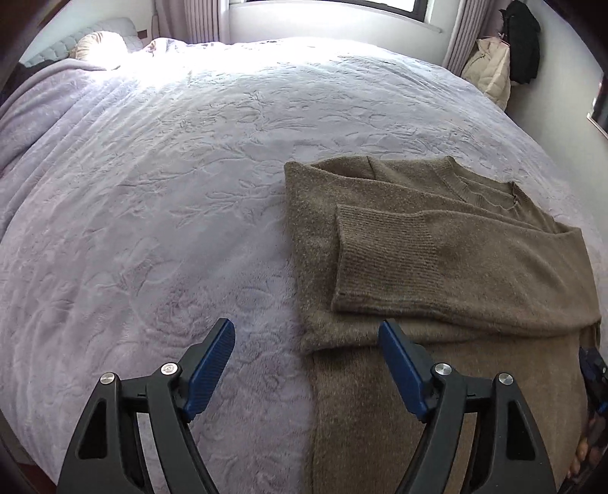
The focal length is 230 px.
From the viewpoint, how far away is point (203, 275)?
6.07 inches

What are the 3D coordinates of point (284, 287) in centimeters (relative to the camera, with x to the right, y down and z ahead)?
(-1.4, 1.9, 15.3)

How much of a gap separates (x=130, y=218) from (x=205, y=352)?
0.591 feet

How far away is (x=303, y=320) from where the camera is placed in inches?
5.22

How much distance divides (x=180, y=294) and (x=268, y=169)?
0.144 metres

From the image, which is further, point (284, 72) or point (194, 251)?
point (284, 72)

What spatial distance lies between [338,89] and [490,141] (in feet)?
1.002

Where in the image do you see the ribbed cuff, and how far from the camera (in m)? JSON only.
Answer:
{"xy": [380, 258], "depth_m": 0.146}

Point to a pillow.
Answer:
[94,42]

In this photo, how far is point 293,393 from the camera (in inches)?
4.53

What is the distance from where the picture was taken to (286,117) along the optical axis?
280mm

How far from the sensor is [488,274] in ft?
0.463

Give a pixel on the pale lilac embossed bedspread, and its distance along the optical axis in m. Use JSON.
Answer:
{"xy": [170, 190], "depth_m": 0.200}

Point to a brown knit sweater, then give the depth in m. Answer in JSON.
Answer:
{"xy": [475, 266], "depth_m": 0.148}

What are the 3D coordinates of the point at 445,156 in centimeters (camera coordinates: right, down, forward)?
(17.2, -12.6, 23.0)

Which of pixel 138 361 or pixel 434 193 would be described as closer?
pixel 138 361

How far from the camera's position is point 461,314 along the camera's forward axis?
0.122 m

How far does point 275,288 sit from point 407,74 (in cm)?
75.9

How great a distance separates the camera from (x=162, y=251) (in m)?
0.163

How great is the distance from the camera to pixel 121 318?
12.9 centimetres

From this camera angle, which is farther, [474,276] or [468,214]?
[468,214]
